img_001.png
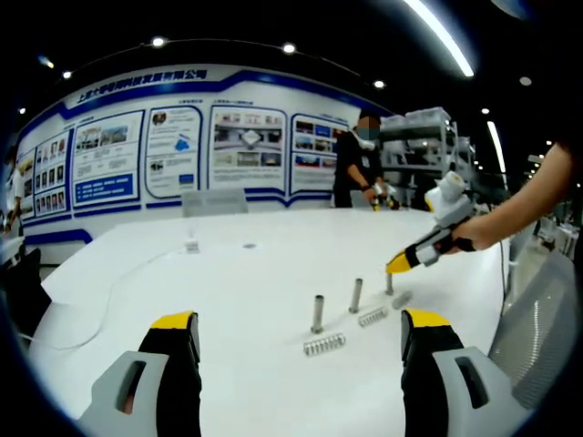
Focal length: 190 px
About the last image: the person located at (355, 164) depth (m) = 1.52
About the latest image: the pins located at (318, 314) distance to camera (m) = 0.23
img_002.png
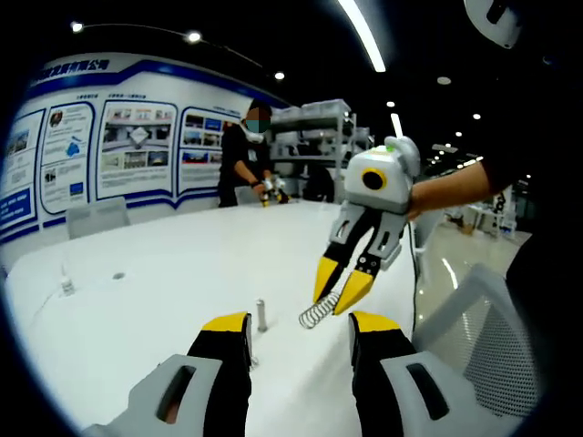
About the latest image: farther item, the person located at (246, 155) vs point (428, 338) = person located at (246, 155)
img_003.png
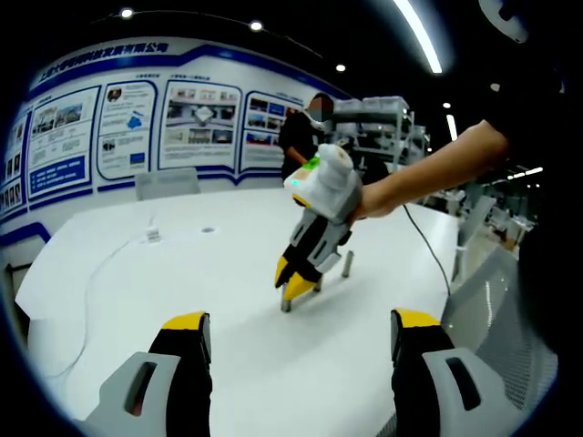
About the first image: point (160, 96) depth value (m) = 1.46
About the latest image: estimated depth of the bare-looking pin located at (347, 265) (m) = 0.38
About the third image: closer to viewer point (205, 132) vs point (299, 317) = point (299, 317)
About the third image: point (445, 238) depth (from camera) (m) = 0.68
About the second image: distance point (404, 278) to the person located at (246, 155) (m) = 1.43
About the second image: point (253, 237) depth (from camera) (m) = 0.72
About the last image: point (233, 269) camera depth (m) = 0.37
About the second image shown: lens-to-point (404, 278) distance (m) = 0.44
